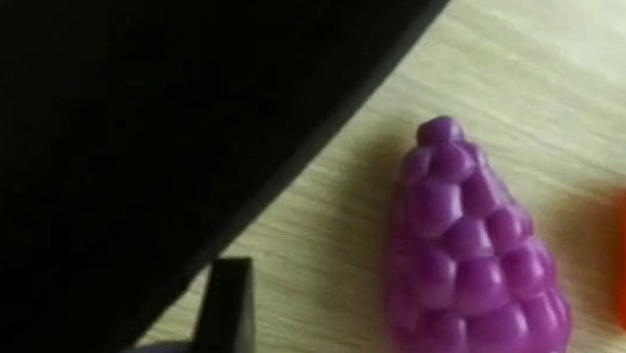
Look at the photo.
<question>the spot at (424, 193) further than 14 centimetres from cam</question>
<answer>Yes.</answer>
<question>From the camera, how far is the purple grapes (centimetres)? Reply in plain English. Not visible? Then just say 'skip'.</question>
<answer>About 20.4 centimetres from the camera.</answer>
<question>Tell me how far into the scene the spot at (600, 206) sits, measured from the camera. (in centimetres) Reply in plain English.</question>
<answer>Roughly 25.6 centimetres.</answer>
